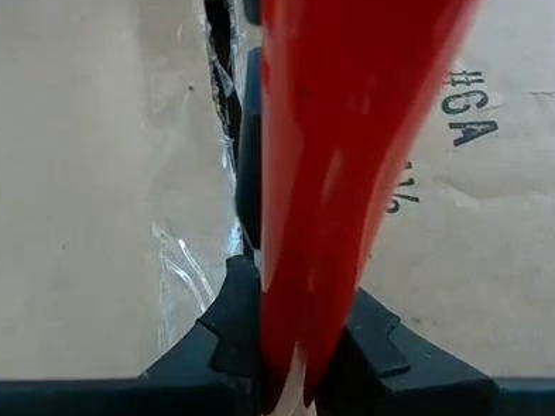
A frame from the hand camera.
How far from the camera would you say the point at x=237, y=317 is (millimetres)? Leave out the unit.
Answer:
75
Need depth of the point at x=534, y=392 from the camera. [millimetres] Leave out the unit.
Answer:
37
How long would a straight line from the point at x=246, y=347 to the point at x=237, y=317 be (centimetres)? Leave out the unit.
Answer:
0.9
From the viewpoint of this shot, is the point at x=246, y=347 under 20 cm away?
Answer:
yep
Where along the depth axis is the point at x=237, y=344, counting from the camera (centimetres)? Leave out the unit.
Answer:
6.6
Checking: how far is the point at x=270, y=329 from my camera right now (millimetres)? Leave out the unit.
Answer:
76
